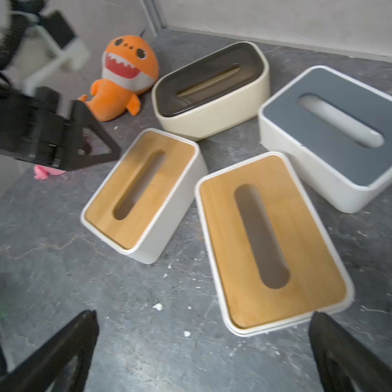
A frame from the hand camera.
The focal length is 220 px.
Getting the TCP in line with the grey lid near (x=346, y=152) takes 161 millimetres to the right and 16 millimetres up.
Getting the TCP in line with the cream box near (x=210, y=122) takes 2 millimetres to the right and 26 millimetres up.
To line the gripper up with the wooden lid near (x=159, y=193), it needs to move 71 millimetres to the left.
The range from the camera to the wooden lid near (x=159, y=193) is 315 millimetres.
